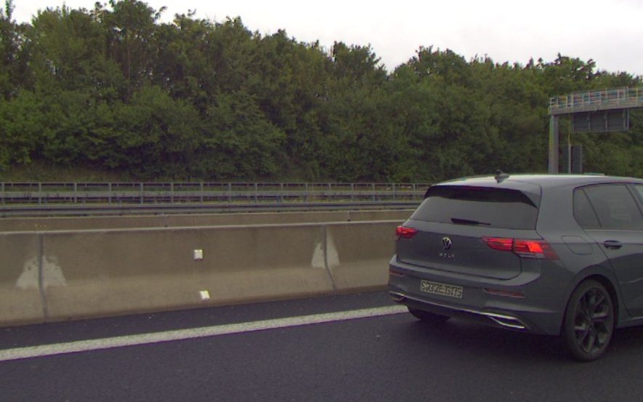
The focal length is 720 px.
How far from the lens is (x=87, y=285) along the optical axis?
6750 millimetres

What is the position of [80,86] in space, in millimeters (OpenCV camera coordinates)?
(-15514, -7136, 44217)

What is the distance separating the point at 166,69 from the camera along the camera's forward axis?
5151 centimetres

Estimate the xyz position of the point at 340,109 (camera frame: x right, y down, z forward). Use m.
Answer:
(1.39, -7.08, 58.38)

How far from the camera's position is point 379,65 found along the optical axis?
64026 millimetres

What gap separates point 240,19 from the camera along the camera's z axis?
58.9 m

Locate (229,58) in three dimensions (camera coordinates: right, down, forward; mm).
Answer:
(-6903, -10348, 53327)

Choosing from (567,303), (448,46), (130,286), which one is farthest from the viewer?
(448,46)

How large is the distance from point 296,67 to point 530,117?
25.0 meters

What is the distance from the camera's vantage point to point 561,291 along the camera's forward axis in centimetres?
587

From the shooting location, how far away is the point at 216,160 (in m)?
49.9

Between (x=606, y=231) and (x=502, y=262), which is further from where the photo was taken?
(x=606, y=231)

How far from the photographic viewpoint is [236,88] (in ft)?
169

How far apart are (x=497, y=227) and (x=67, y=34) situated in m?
43.9

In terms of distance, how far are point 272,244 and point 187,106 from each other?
40426 millimetres

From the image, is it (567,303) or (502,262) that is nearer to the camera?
(502,262)

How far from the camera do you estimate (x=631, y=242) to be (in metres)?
6.63

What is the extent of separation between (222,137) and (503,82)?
1431 inches

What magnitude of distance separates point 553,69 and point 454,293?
83719 mm

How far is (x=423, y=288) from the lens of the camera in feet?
17.5

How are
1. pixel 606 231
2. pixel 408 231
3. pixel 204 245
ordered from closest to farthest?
1. pixel 408 231
2. pixel 606 231
3. pixel 204 245

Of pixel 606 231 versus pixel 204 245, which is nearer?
pixel 606 231

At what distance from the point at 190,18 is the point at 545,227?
51003mm
